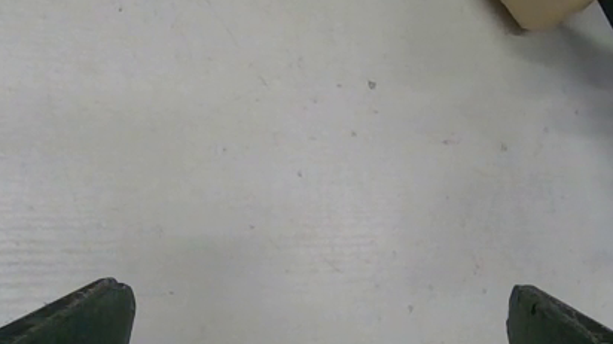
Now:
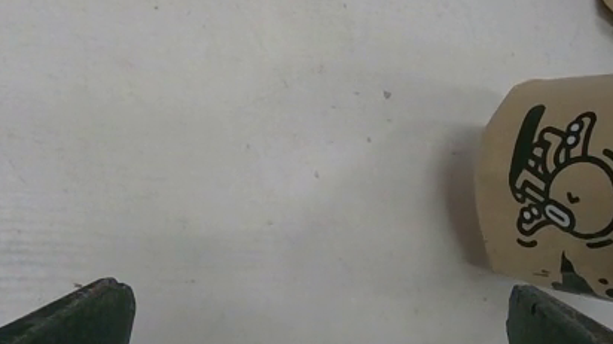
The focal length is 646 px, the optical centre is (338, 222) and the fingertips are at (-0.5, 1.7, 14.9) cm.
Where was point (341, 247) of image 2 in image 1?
[329, 249]
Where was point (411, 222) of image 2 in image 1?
[403, 218]
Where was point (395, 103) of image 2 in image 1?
[381, 93]
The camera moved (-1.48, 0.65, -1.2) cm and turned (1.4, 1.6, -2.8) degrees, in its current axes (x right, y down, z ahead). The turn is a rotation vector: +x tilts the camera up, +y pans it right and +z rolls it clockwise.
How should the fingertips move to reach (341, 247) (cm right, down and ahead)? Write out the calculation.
Same point in image 1: (329, 249)
Lens distortion: small
Without the rotation = (329, 249) rotated by (-1.4, -1.6, 2.8) degrees = (309, 264)
Shift in x = 309 - 341 = -32 px
Pixels from centre = 309 - 338 = -29 px
Depth = (focal length * move right - pixels from centre * move ahead) / shift = (646 * (-1.48) - (-29) * (-1.2)) / (-32) = (-956.08 - 34.8) / (-32) = -990.88 / (-32) = 31.0 cm
Right of the camera = (x - centre x) * depth / focal length = (341 - 338) * 31.0 / 646 = 0.1 cm
Down from the camera = (y - centre y) * depth / focal length = (247 - 222) * 31.0 / 646 = 1.2 cm
Offset = (right, down, depth) - fingertips = (0.1, 1.2, 31.0) - (-0.5, 1.7, 14.9) = (0.6, -0.5, 16.1) cm
Between the fingers? no
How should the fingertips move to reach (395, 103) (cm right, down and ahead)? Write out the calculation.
Same point in image 1: (381, 93)
Lens distortion: small
Without the rotation = (381, 93) rotated by (-1.4, -1.6, 2.8) degrees = (369, 111)
Shift in x = 369 - 395 = -26 px
Pixels from centre = 369 - 338 = 31 px
Depth = (focal length * move right - pixels from centre * move ahead) / shift = (646 * (-1.48) - 31 * (-1.2)) / (-26) = (-956.08 - (-37.2)) / (-26) = -918.88 / (-26) = 35.3 cm
Right of the camera = (x - centre x) * depth / focal length = (395 - 338) * 35.3 / 646 = 3.1 cm
Down from the camera = (y - centre y) * depth / focal length = (103 - 222) * 35.3 / 646 = -6.5 cm
Offset = (right, down, depth) - fingertips = (3.1, -6.5, 35.3) - (-0.5, 1.7, 14.9) = (3.6, -8.2, 20.4) cm
Between the fingers? no
